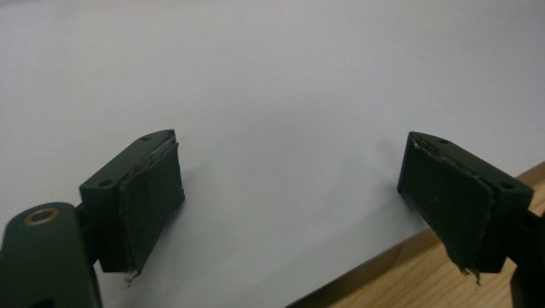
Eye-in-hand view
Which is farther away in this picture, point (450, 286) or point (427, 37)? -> Point (427, 37)
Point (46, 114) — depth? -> 12.1 centimeters
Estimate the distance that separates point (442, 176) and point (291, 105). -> 6.9 centimeters
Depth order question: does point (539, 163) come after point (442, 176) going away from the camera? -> Yes
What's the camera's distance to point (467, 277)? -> 10.4 centimeters
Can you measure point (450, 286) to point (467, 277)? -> 0.8 centimeters
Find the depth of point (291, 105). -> 12.6 centimeters
